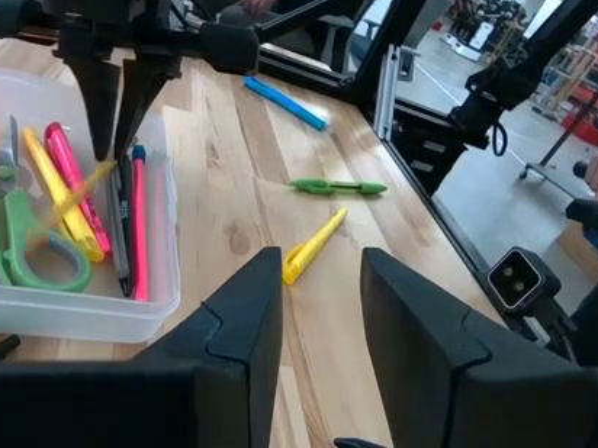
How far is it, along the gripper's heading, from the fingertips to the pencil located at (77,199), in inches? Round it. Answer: Something like 7in.
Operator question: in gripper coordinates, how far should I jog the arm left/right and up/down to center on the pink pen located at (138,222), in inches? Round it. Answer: The in-plane displacement from the gripper axis to the pink pen located at (138,222) amounts to 4in to the left and 3in down.
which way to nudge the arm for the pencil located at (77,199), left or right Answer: Pretty sure it's left.
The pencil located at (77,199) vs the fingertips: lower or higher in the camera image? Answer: The pencil located at (77,199) is higher in the camera image.
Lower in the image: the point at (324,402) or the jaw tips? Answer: In the image, the point at (324,402) appears lower than the jaw tips.
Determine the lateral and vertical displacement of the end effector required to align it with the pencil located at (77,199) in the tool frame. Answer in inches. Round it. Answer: To line the gripper up with the pencil located at (77,199) in its own frame, it should move 6in to the left and 2in down.
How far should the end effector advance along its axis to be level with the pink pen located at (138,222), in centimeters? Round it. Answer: Still 20cm.
